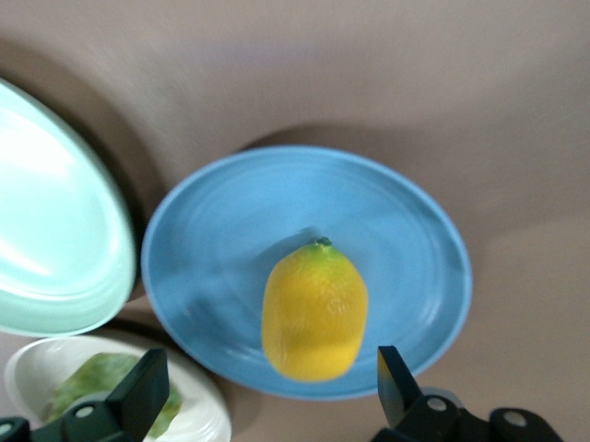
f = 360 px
Set the gripper width for the yellow lemon at (x=313, y=308): how wide is it? In cm, please.

5.9cm.

Could you work out the distance between the blue plate at (x=231, y=231) and the yellow lemon at (x=313, y=308)? In cm, please.

8.2cm.

Is the width of the blue plate at (x=231, y=231) above 8cm? Yes or no?

Yes.

